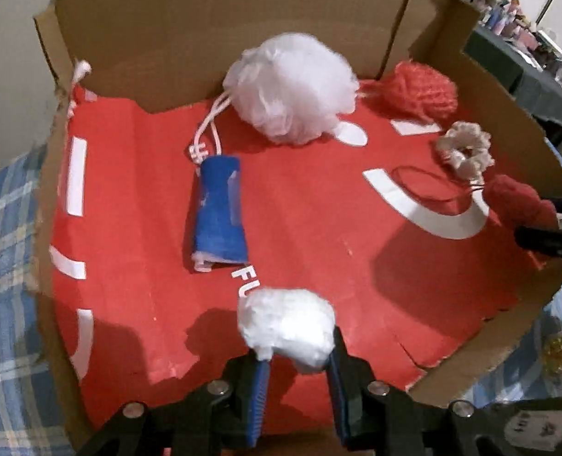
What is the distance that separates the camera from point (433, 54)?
0.801 feet

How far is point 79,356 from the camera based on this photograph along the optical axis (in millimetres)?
80

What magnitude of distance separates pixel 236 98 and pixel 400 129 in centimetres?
15.2

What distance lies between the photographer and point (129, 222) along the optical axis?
0.140m

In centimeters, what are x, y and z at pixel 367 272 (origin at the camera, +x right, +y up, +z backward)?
(5.0, -2.5, -15.7)

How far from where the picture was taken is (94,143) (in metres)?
0.147

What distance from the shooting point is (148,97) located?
0.194 meters

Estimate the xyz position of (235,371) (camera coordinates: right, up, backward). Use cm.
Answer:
(-1.5, -4.6, -8.2)

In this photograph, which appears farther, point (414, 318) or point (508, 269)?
point (508, 269)

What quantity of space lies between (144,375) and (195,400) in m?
0.056

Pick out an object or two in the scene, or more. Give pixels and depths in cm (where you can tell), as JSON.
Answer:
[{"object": "white mesh bath pouf", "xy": [291, 88]}, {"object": "blue rolled cloth", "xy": [220, 217], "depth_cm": 14.9}, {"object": "red knitted pouch", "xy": [514, 199], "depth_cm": 15.3}, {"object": "cardboard box", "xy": [213, 15]}, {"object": "white cotton wad", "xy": [289, 327], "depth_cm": 9.0}, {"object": "cream scrunchie", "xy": [466, 153], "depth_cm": 20.5}]

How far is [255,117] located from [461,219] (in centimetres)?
16.9

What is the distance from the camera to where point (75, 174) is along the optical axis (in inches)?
5.01

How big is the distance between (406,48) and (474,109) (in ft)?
0.314

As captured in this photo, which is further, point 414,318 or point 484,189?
point 484,189

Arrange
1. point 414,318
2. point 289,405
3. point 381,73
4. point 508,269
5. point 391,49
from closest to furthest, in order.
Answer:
point 289,405 < point 414,318 < point 508,269 < point 391,49 < point 381,73

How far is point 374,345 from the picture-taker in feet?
0.443

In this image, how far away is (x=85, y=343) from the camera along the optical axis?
0.089m
